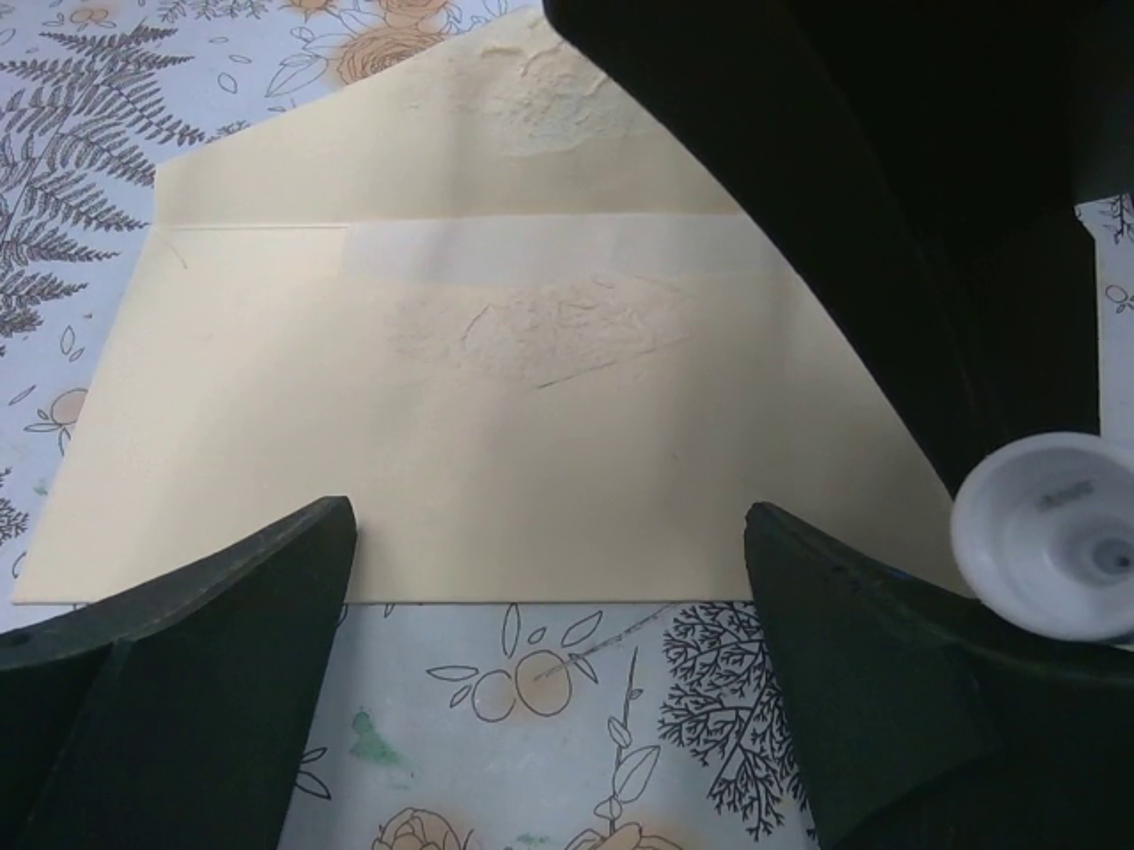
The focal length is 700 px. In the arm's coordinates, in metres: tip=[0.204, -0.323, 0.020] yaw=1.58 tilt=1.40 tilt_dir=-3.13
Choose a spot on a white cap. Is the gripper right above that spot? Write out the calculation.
White cap: pixel (1046, 509)
Spot straight below the gripper: (547, 525)
Offset right in the image ≈ 0.054 m
Offset up in the image ≈ -0.030 m (as if seen from straight overhead; perspective puts the point's pixel above the landing spot)
Image right, in the arm's axes = (cos(yaw), sin(yaw)) = (cos(1.58), sin(1.58)) = (-0.009, 1.000)
Image up, in the arm's axes = (-sin(yaw), cos(yaw)) = (-1.000, -0.009)
Move = offset right · image right + offset up · image up = 0.054 · (-0.009, 1.000) + (-0.030) · (-1.000, -0.009) = (0.030, 0.054) m
Goal = tip + move = (0.204, -0.323) + (0.030, 0.054) = (0.234, -0.269) m
Length of the move = √(0.030² + 0.054²) = 0.062 m
Lined up (within 0.02 m)? 0.062 ≥ 0.02, so no
